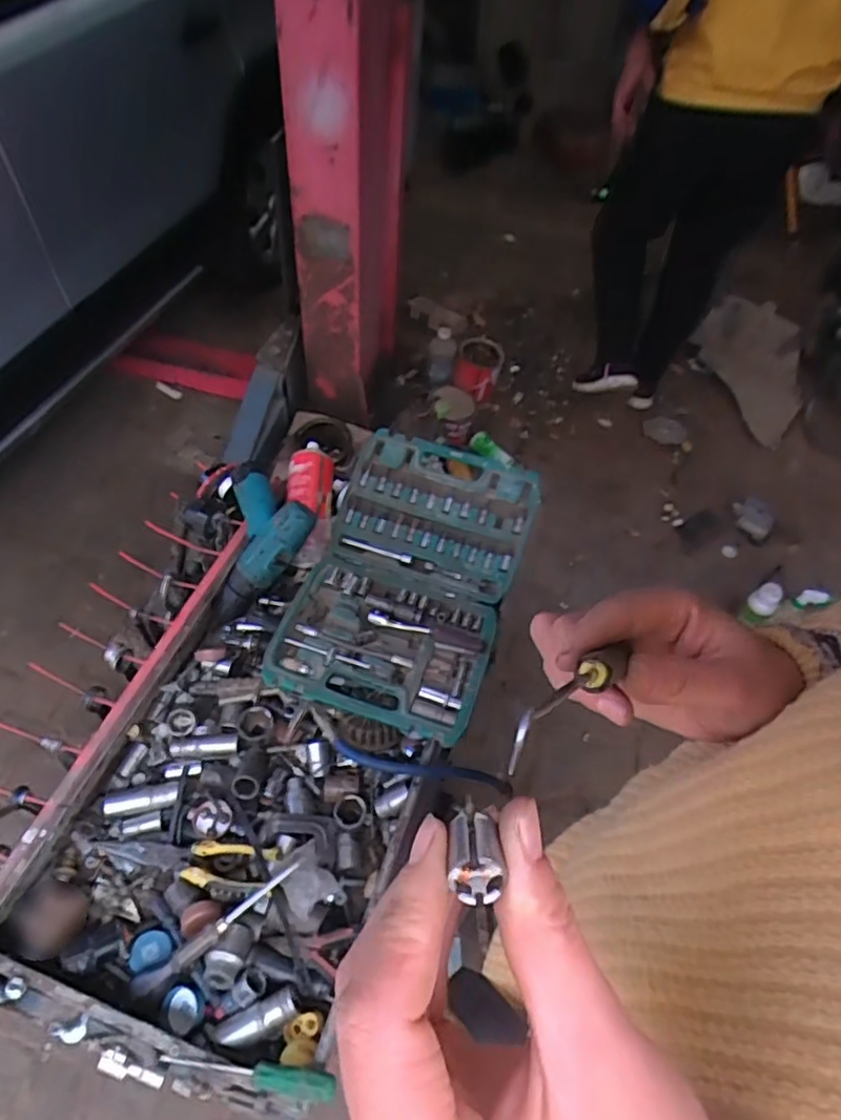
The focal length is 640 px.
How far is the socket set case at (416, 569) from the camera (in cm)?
80.4
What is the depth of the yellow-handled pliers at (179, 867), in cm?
65.3
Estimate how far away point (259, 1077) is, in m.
0.53
